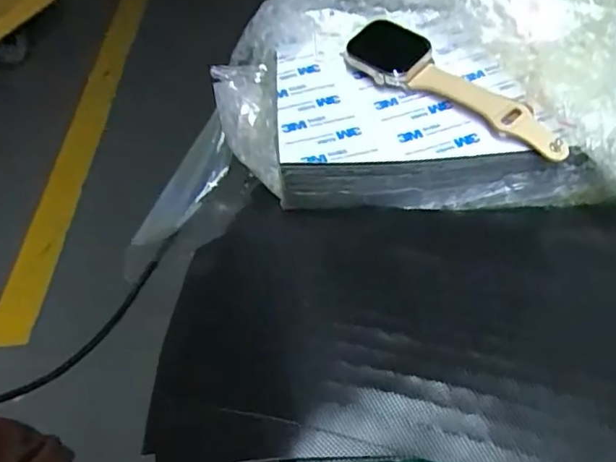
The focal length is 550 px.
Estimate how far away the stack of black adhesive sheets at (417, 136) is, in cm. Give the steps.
Edge pixels: (280, 164), (558, 164)
Physical size ≈ 15.2 cm
Size in the image = 558 - 280 = 278 px
Distance from the camera = focal length × physical size / size in the image = 550 × 15.2 / 278 = 30.1 cm
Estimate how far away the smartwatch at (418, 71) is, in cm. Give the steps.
Edge pixels: (346, 45), (569, 148)
Physical size ≈ 12.5 cm
Size in the image = √((569 - 346)² + (148 - 45)²) = 246 px
Distance from the camera = focal length × physical size / size in the image = 550 × 12.5 / 246 = 27.9 cm
